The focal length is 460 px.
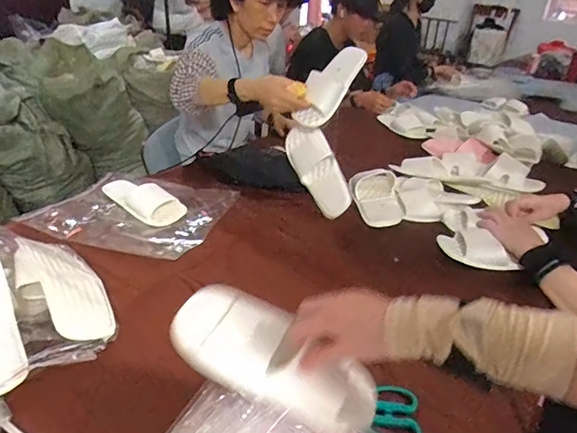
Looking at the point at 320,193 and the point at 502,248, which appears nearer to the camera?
the point at 502,248

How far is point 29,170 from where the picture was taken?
6.960 feet

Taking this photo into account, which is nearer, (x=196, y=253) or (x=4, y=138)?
(x=196, y=253)

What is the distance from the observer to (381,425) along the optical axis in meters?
0.590

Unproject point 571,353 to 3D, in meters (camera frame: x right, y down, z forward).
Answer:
(0.236, 0.114, 0.378)

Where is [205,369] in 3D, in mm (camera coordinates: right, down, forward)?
(-91, 169, 506)

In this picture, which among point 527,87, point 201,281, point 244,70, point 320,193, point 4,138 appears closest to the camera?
point 201,281

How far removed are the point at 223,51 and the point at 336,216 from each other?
0.675 m

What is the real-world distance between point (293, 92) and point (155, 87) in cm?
192.4

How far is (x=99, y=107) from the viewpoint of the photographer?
2193 millimetres

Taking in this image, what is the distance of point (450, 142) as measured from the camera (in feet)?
4.792

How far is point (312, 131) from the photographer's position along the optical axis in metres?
1.080

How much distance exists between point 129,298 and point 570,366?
2.073 ft

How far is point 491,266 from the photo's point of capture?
91.2 cm

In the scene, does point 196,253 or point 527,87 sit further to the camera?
point 527,87

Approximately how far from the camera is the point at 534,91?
8.111 ft

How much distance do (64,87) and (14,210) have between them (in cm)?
59.2

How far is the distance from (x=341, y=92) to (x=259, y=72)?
0.544 meters

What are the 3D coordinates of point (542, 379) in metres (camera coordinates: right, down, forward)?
(0.218, 0.140, 0.389)

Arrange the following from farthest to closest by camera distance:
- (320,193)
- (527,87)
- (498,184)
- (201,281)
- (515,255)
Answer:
(527,87) > (498,184) > (320,193) > (515,255) > (201,281)

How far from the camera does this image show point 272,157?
3.864ft

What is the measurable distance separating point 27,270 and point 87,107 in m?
1.654

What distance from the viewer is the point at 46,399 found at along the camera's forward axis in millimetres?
606
